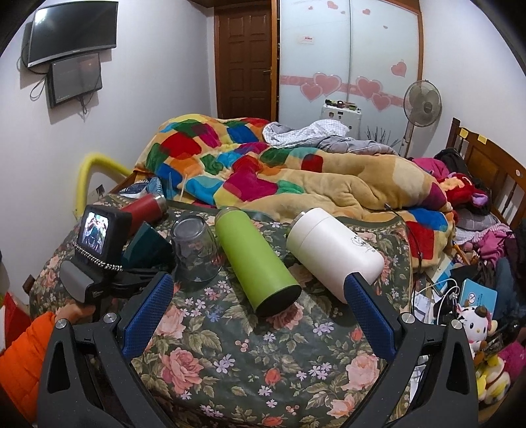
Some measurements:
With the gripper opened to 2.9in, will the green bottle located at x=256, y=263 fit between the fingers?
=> yes
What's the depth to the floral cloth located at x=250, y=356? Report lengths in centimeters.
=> ~20.8cm
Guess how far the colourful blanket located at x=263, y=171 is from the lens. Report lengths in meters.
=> ~0.713m
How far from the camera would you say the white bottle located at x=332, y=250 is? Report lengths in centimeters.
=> ~23.7cm
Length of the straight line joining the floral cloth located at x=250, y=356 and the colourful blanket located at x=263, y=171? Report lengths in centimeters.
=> ~60.6cm
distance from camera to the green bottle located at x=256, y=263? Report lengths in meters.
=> ~0.246m
